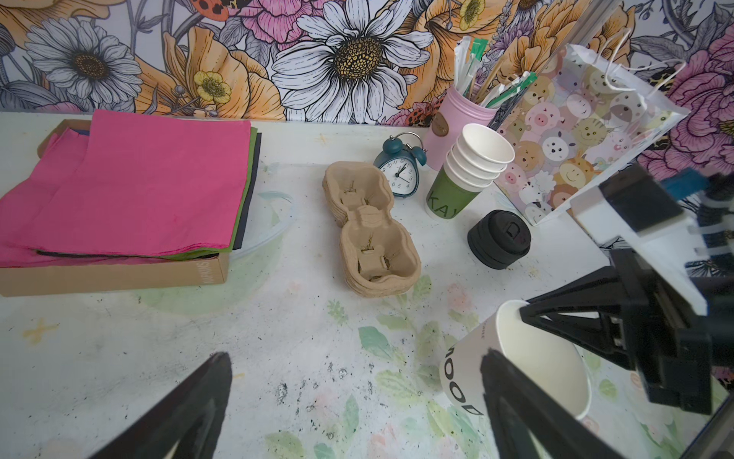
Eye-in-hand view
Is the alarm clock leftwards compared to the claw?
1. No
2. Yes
1

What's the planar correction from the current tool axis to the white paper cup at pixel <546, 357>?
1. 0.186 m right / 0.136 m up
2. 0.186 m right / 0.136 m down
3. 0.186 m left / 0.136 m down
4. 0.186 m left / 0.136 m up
2

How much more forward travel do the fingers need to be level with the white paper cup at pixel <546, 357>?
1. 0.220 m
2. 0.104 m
2

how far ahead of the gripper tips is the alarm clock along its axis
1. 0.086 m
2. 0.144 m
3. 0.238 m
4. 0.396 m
4

